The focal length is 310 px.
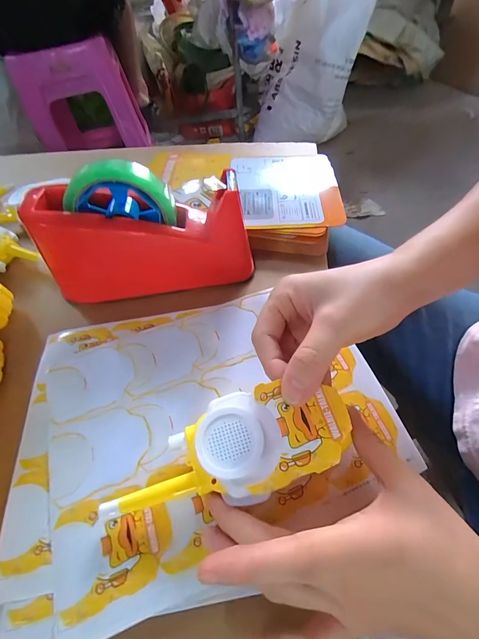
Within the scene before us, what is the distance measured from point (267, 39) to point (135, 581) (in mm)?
1404

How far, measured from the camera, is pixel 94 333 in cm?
29.6

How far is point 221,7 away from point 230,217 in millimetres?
1377

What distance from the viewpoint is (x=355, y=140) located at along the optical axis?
136.3 cm

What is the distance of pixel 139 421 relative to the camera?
0.803 feet

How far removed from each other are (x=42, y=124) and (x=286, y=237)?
1.076 meters

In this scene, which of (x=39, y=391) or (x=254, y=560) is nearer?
(x=254, y=560)

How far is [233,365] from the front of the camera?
26.9 centimetres

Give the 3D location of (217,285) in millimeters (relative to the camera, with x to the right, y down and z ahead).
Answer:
(-23, -36, 328)

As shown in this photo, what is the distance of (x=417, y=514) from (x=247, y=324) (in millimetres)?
184

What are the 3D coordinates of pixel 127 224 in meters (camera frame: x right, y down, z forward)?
(-0.099, -0.084, 0.273)

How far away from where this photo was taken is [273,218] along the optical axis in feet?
1.168

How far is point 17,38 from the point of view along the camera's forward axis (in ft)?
2.719

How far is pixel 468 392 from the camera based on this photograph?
1.065ft

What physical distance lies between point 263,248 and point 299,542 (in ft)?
0.928

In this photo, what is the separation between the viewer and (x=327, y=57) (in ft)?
3.172

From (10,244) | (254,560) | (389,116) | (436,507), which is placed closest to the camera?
(254,560)

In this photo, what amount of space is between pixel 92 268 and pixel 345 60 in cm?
114.8

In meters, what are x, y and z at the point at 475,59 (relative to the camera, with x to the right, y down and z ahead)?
(1.048, -1.158, 1.376)

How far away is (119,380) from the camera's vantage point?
0.264 m

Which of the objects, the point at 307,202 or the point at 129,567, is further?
the point at 307,202

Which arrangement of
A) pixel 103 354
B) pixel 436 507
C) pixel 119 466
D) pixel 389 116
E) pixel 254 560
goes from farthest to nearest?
pixel 389 116, pixel 103 354, pixel 119 466, pixel 436 507, pixel 254 560

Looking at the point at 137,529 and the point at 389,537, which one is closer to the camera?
the point at 389,537
